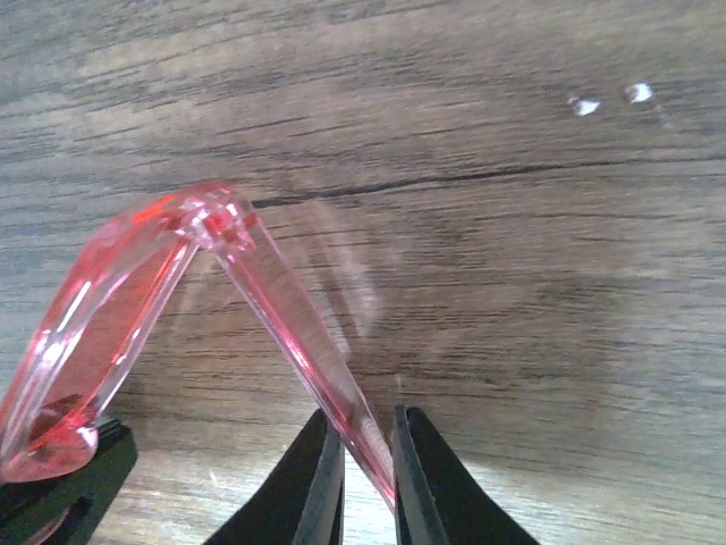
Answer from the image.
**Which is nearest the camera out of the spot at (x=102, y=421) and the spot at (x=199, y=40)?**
spot at (x=199, y=40)

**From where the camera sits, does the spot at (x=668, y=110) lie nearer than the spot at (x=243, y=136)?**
yes

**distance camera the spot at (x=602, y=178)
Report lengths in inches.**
2.9

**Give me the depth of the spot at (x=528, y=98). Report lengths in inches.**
2.9

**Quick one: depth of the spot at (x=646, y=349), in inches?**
3.1

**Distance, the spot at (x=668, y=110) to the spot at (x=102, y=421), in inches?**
6.0

